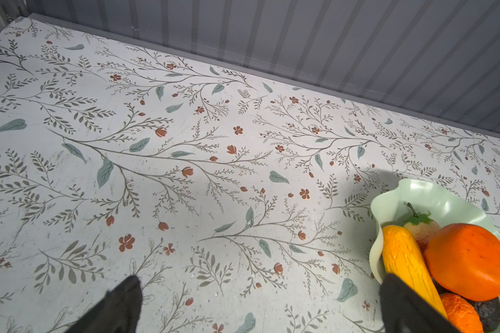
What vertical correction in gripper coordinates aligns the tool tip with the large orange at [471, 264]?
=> 12.0 cm down.
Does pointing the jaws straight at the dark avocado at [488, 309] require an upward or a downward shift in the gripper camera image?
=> Down.
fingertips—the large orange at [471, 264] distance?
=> 27.0 cm.
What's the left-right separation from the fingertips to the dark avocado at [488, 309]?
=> 26.7 cm right.
